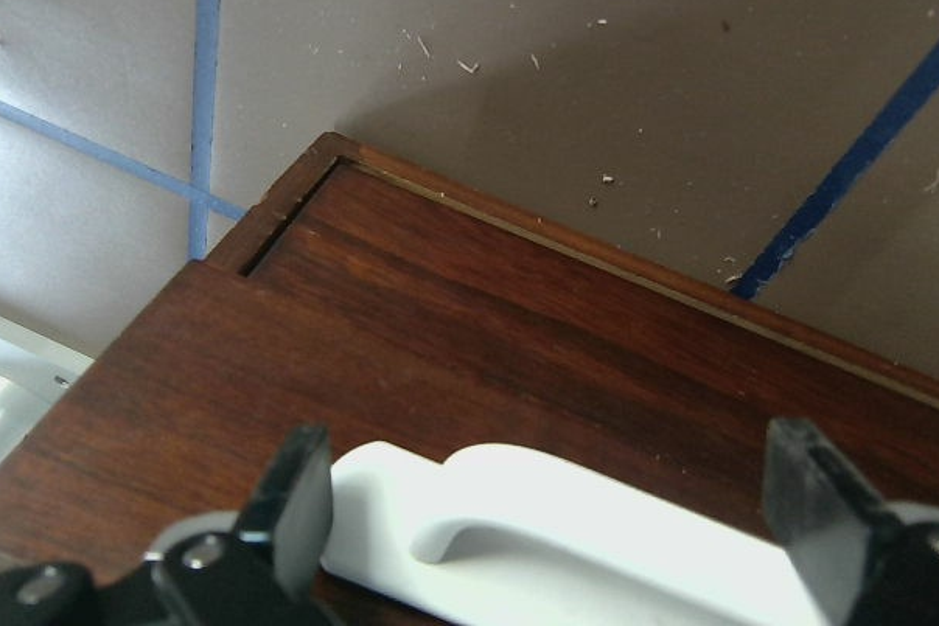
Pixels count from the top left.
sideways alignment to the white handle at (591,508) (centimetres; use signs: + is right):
0.8
